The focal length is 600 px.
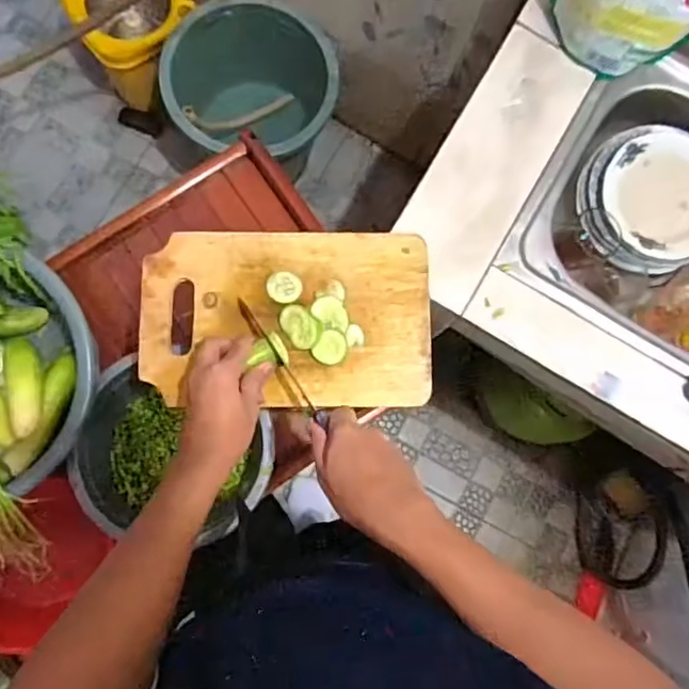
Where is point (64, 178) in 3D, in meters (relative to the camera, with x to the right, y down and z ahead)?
(-0.694, -0.407, 1.462)

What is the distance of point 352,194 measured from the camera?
148.1 cm

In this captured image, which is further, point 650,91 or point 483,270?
point 650,91

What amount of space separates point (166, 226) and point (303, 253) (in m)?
0.293

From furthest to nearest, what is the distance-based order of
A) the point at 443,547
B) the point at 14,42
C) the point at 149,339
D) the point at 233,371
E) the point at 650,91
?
the point at 14,42 → the point at 650,91 → the point at 149,339 → the point at 233,371 → the point at 443,547

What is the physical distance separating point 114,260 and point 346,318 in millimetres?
397

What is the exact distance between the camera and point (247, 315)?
23.82 inches

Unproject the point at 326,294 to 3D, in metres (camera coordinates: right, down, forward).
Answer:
(-0.020, -0.050, 0.614)

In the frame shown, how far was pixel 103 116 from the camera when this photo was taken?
57.93 inches

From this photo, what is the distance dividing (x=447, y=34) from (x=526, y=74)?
0.972 ft

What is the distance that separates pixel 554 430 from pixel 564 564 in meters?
0.311

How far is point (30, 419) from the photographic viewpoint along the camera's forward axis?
2.078 feet

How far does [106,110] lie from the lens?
146.6cm

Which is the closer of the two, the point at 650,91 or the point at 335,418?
the point at 335,418

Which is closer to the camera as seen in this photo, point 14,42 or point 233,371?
point 233,371

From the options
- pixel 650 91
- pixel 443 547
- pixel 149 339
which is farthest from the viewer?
pixel 650 91

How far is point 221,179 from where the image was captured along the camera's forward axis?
0.848m

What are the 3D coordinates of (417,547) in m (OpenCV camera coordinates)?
(0.051, 0.146, 0.428)

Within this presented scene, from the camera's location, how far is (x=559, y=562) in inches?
53.43

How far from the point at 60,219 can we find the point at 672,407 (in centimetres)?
129.7

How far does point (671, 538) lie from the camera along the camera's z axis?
45.05 inches

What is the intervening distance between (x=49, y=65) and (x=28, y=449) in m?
1.149

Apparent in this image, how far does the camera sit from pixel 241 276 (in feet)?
2.026
